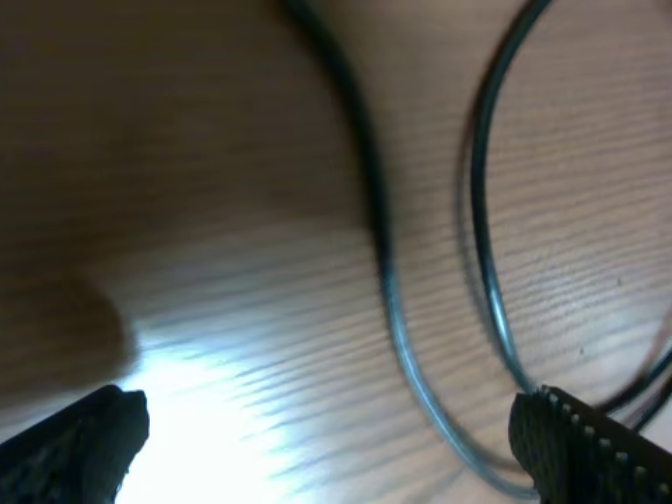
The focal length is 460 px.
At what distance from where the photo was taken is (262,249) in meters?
0.112

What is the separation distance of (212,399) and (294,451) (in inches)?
1.24

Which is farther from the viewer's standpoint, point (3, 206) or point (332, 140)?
point (332, 140)

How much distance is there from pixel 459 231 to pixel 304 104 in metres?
0.061

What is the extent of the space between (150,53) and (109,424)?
72 millimetres

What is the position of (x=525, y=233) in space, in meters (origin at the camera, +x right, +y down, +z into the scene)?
(0.063, -0.006, 0.151)

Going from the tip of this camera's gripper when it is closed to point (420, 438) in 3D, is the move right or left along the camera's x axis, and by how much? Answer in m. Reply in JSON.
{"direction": "right", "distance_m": 0.030}

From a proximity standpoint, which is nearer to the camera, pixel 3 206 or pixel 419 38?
pixel 3 206

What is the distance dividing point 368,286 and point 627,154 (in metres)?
0.113

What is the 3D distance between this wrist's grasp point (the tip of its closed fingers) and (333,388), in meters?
0.036

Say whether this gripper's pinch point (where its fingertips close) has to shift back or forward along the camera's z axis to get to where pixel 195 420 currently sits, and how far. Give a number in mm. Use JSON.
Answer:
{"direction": "forward", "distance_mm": 19}

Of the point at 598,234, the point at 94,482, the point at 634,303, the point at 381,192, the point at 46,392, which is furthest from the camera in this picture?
the point at 634,303

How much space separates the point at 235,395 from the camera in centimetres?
11.7

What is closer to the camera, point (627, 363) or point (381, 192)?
point (381, 192)

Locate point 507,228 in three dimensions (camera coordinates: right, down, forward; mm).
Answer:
(55, -7, 146)

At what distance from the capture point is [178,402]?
0.364 ft

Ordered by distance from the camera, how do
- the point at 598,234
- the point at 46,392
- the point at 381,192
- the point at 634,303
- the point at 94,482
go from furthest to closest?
the point at 634,303 → the point at 598,234 → the point at 381,192 → the point at 46,392 → the point at 94,482

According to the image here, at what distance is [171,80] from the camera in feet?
0.310

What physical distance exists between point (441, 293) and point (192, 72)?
0.092 meters

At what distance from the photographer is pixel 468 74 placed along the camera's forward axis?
0.127 m

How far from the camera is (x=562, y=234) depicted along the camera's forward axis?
0.159 metres

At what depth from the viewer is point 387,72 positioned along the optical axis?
4.55 inches

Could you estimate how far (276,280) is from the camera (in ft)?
0.378

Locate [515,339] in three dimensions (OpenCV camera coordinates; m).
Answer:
(0.063, 0.031, 0.160)

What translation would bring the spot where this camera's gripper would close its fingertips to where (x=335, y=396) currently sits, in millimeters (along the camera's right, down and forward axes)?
(1, 8, 36)

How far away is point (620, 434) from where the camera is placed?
0.228 feet

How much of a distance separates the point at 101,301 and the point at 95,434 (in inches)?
1.38
